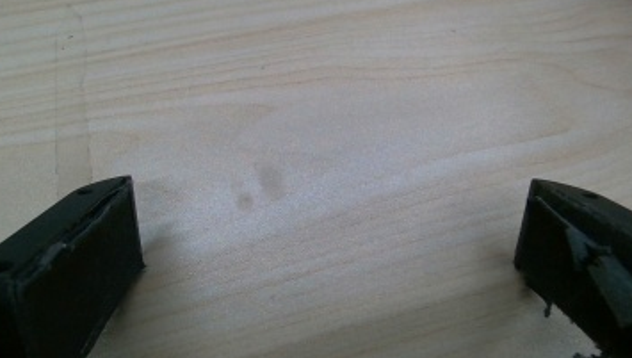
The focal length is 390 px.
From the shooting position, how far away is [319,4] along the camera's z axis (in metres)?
0.134

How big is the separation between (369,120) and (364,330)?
58mm

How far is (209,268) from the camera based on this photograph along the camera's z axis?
0.095 m

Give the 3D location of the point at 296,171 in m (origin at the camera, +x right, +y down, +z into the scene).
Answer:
(-0.006, -0.002, 0.107)

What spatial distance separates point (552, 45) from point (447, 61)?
0.037m

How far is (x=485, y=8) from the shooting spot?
13.7 centimetres

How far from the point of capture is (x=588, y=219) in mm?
72

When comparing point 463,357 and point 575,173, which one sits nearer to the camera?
point 463,357

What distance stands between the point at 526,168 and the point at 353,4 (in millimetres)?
78

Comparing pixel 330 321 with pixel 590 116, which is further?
pixel 590 116

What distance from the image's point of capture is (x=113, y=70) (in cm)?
11.9

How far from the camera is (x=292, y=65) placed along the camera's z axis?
12.3cm

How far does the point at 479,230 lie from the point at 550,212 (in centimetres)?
2.6

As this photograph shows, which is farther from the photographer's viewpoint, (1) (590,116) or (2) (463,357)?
(1) (590,116)

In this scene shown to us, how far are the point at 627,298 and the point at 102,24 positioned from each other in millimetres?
155

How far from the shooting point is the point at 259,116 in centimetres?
11.4

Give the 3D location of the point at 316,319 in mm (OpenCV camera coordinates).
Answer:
(0, 33, 92)

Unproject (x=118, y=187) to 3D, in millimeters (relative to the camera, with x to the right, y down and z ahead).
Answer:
(-41, 2, 78)

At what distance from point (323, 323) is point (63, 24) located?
5.05 inches

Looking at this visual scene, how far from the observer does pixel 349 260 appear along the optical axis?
9.8 cm

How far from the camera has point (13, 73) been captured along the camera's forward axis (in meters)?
0.116
